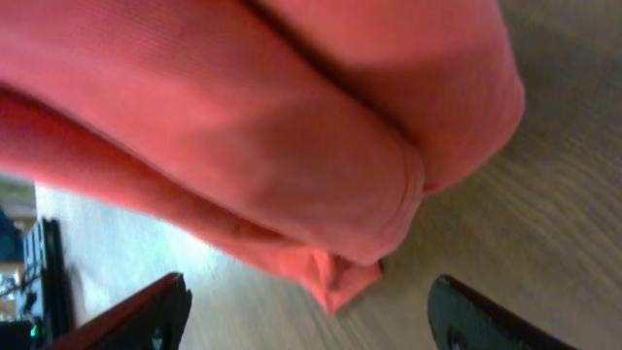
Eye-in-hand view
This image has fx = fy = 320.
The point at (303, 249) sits 24.6 cm from the camera.
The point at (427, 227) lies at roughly 21.7 cm from the camera.
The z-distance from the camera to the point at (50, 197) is 56.7 cm.
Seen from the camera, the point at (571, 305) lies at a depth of 16.8 cm.
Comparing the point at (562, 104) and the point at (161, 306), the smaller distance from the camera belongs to the point at (161, 306).
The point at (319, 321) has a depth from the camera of 23.9 cm.
